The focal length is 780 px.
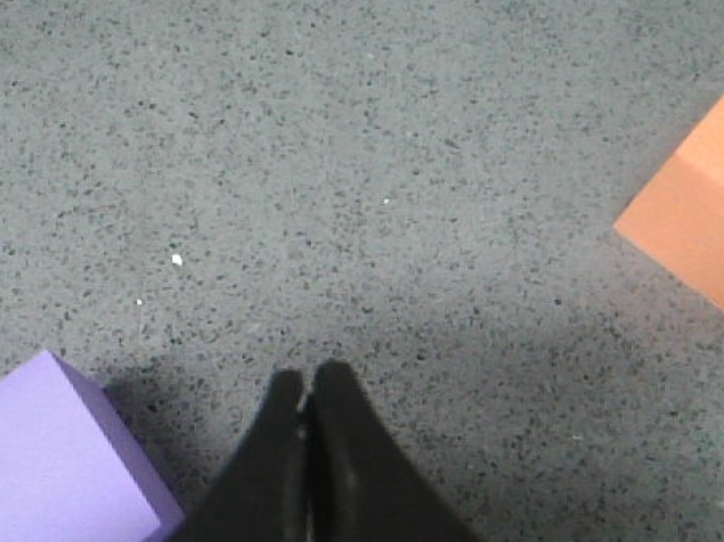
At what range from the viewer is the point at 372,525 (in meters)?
0.08

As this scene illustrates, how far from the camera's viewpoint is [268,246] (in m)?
0.30

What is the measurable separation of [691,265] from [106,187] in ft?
0.72

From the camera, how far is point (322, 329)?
0.950 ft

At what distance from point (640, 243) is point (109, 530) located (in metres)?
0.21

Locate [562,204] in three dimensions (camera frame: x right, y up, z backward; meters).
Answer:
(0.078, 0.026, -0.311)

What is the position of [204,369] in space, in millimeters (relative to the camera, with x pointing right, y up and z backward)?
(-56, -35, -282)

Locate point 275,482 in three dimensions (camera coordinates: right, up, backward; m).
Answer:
(-0.009, -0.022, -0.084)

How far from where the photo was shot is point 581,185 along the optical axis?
314 millimetres

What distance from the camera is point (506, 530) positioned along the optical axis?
0.27 metres

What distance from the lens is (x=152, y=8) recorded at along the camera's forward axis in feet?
1.09

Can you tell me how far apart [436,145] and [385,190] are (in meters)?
0.03

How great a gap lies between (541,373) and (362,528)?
8.74 inches

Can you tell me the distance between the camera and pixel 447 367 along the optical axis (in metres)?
0.29

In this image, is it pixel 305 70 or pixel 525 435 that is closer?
pixel 525 435

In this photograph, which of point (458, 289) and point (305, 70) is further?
point (305, 70)

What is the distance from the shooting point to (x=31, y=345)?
28.1 cm

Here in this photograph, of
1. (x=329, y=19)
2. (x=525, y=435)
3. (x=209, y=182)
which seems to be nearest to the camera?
(x=525, y=435)

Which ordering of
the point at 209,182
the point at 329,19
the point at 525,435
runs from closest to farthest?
the point at 525,435 → the point at 209,182 → the point at 329,19

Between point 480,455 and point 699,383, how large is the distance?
0.270 ft

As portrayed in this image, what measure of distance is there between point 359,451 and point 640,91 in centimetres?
28.2

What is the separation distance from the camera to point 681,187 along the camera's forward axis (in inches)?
10.27

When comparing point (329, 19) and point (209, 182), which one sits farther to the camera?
point (329, 19)
